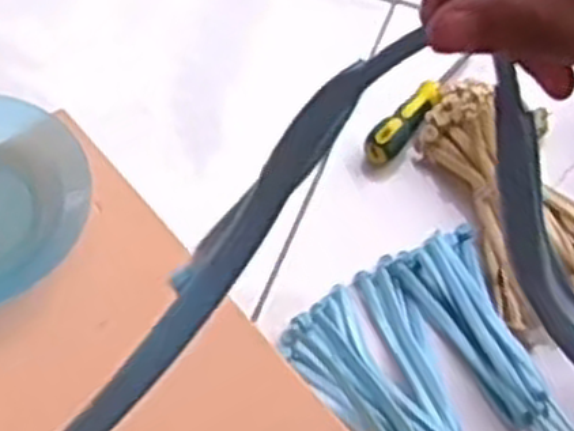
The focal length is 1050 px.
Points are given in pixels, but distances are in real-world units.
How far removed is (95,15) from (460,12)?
861mm

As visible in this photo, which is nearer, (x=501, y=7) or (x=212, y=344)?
(x=501, y=7)

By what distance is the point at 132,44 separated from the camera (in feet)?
3.501

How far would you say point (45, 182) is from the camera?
56.8cm

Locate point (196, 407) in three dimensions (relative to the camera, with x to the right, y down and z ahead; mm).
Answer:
(-46, 98, 537)

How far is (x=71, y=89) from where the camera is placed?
42.11 inches

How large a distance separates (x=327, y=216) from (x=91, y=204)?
1.029 feet

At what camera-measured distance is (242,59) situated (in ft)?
3.551

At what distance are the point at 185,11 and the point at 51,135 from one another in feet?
1.717

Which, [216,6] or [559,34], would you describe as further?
[216,6]

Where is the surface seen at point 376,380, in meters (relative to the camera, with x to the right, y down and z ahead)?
(0.066, 0.121, 0.771)

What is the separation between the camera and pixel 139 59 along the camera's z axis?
3.524 ft

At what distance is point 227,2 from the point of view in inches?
42.03

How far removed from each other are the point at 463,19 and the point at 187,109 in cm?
85.7

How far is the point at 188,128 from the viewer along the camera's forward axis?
3.575 feet

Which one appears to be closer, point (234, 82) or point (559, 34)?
point (559, 34)

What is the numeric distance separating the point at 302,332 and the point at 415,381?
92mm

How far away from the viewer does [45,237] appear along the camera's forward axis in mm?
560

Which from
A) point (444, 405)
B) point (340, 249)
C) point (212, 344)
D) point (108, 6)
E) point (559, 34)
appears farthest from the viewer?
point (108, 6)

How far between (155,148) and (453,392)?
456 mm

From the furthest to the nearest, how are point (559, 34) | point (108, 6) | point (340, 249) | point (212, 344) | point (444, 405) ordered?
point (108, 6) > point (340, 249) > point (444, 405) > point (212, 344) > point (559, 34)

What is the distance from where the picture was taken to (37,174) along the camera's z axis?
1.869 ft

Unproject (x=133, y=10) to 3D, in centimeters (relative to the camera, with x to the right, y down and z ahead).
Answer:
(-15.5, -20.9, 106.6)
